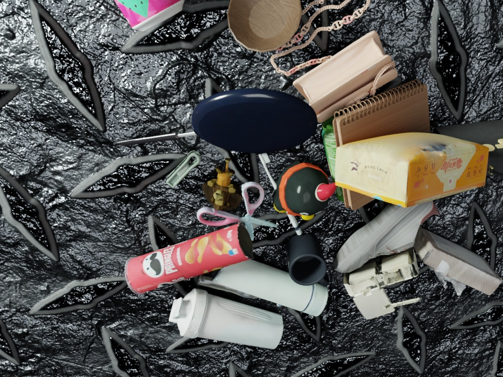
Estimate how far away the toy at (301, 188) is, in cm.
84.7
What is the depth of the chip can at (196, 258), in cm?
88.1
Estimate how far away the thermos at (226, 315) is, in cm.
96.9
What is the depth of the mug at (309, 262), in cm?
93.9
